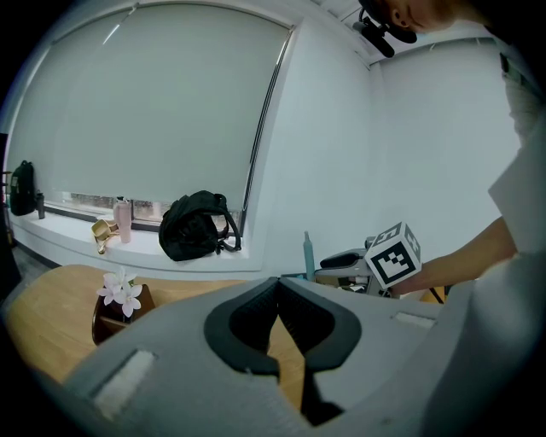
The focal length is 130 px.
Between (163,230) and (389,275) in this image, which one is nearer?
(389,275)

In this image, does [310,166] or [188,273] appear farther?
[310,166]

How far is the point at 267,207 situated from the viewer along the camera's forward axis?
0.731m

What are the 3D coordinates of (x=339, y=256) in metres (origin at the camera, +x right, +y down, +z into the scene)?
(0.148, 0.092, 0.268)

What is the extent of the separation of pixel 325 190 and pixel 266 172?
0.465 metres

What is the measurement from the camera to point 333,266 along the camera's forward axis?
0.279 m

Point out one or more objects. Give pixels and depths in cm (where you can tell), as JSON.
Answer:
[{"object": "broom handle", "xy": [308, 253]}, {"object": "black backpack", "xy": [199, 225], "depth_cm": 56.9}]

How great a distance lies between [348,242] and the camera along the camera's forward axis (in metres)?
1.180

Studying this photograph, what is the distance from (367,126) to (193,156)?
1.508 meters

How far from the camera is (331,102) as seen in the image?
2.416ft

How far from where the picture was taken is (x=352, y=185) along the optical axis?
1.006m

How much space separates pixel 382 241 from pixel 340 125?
1.042m

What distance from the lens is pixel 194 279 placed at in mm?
658

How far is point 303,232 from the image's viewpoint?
0.897 metres

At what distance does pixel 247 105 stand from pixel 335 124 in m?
0.651

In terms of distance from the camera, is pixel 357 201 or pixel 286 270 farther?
pixel 357 201

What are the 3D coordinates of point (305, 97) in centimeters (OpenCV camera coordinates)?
(20.2, -77.4, 65.5)

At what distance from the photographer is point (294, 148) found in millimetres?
716
